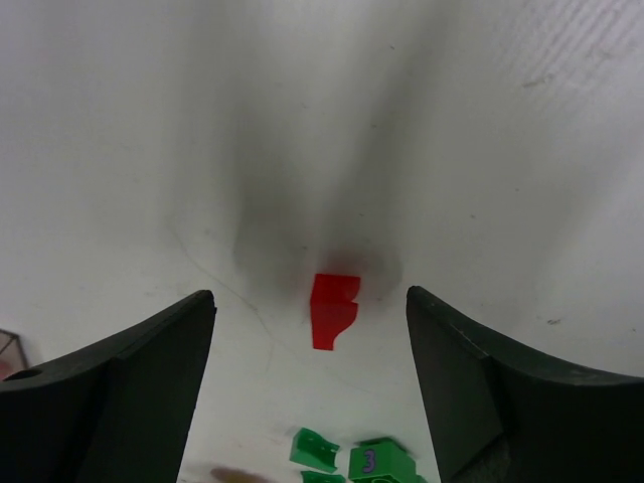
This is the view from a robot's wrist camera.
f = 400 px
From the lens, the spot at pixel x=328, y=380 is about 0.220m away.
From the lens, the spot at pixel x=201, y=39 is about 0.113m away.
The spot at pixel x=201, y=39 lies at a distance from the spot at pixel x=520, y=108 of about 0.093m.
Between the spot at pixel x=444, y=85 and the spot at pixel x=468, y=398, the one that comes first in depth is the spot at pixel x=468, y=398.
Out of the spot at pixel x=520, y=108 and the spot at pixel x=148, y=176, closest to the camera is the spot at pixel x=520, y=108.
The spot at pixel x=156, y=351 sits 0.097m from the camera.
